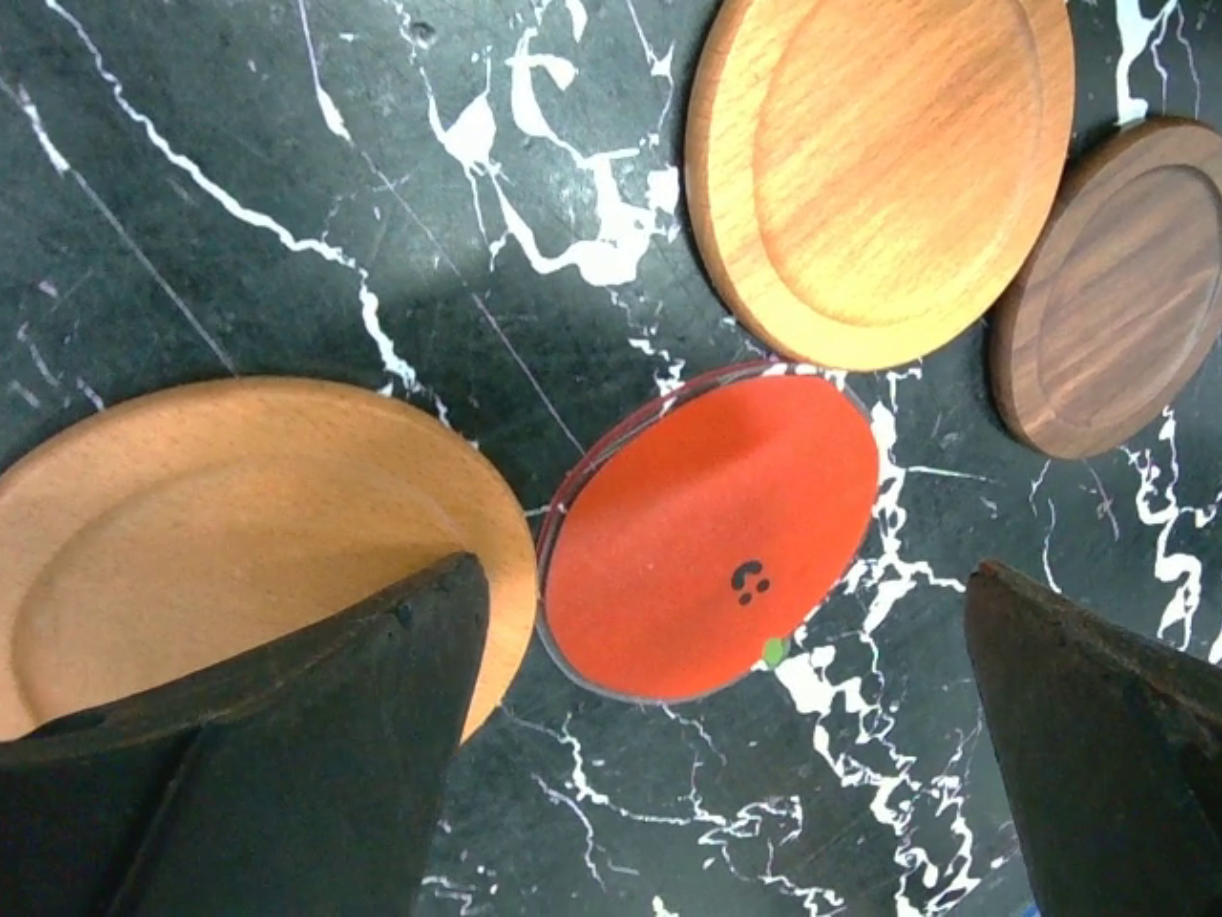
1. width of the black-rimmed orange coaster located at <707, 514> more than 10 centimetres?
No.
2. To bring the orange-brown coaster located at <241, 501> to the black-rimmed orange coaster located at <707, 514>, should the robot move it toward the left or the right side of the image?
Right.
